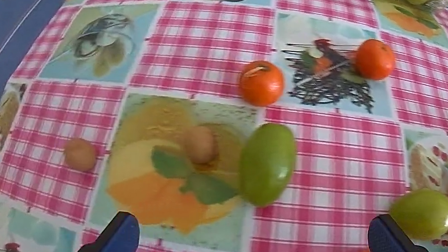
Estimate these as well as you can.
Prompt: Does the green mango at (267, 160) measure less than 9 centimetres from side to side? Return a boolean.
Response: True

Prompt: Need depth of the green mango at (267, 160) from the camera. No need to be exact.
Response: 0.17 metres.

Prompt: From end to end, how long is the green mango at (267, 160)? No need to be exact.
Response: 0.06 metres.

